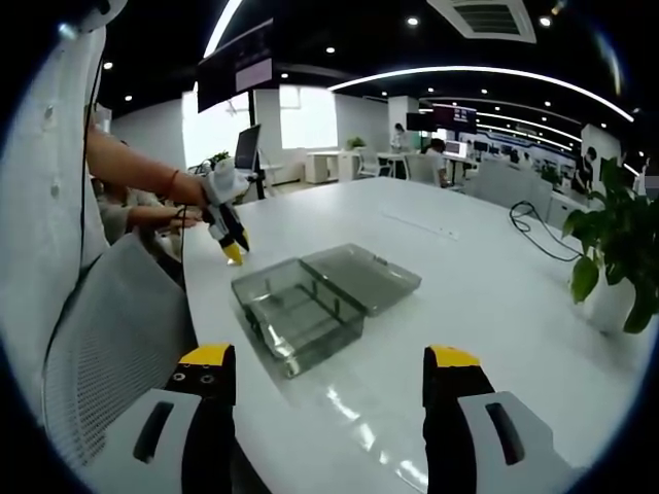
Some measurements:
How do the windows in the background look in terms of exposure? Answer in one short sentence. They are overexposed and look almost pure white.
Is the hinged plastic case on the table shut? No, it's open.
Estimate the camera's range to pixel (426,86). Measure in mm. Roughly 4112mm.
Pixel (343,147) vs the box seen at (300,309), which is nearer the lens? The box seen at (300,309) is in front.
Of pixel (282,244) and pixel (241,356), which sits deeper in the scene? I'd go with pixel (282,244).
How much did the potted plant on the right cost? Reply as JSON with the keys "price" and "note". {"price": null, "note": "The photo can't show what the plant cost."}
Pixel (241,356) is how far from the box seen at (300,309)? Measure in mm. 109mm
